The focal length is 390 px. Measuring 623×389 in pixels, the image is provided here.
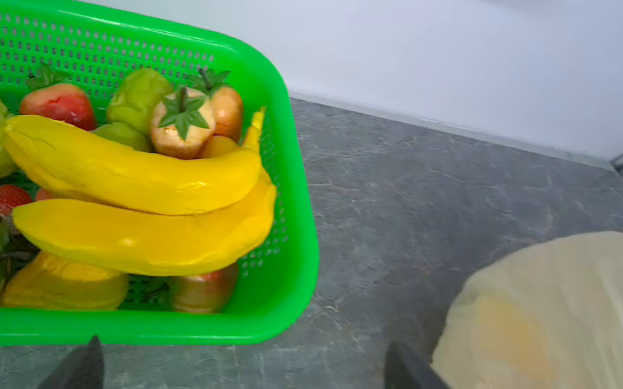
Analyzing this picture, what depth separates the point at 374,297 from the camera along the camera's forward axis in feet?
1.380

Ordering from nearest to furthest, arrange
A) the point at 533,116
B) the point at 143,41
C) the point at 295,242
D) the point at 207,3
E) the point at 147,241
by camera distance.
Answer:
the point at 147,241
the point at 295,242
the point at 143,41
the point at 207,3
the point at 533,116

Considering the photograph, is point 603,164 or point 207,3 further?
point 603,164

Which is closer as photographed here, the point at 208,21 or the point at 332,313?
the point at 332,313

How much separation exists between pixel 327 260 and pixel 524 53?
1.262ft

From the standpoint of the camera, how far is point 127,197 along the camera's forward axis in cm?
23.8

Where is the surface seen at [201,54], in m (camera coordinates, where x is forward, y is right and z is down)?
(0.360, -0.107, -0.127)

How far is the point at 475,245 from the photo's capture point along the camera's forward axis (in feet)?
1.721

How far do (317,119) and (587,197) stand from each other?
1.453ft

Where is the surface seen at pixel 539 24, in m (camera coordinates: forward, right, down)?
(0.536, 0.275, -0.201)

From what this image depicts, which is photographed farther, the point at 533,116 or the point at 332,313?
the point at 533,116

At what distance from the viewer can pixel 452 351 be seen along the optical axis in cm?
35.9

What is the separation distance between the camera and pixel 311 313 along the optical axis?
0.381 metres

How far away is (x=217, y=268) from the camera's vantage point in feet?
0.884

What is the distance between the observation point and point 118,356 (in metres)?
0.286

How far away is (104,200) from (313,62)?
0.350m

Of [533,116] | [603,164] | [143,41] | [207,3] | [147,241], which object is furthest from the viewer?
[603,164]

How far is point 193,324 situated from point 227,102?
0.194 m

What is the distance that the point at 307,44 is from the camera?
1.602 feet

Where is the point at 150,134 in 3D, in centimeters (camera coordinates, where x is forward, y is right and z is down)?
(29.4, -12.8, -4.4)

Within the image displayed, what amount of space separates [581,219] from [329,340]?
46.1cm

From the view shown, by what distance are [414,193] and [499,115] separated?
235 mm

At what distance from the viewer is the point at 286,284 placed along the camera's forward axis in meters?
0.279
